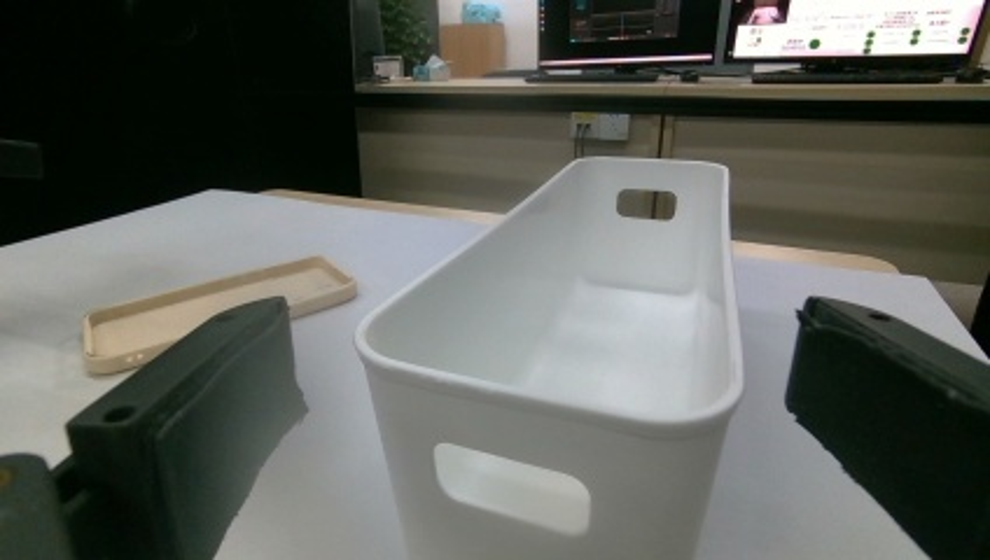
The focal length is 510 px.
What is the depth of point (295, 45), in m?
1.410
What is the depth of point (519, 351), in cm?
27.1
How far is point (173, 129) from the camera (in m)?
1.486
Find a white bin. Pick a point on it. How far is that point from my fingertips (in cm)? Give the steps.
Where the fingertips would meet: at (534, 308), depth ≈ 11.2 cm
White bin: at (552, 355), depth ≈ 29.7 cm
Forward = object depth - fingertip depth = 29.7 - 11.2 = 18.5 cm
Right of the fingertips ≈ 2.5 cm
Down from the fingertips ≈ 3.9 cm
Distance = √(forward² + right² + down²) = √(18.5² + 2.5² + 3.9²) = 19.1 cm
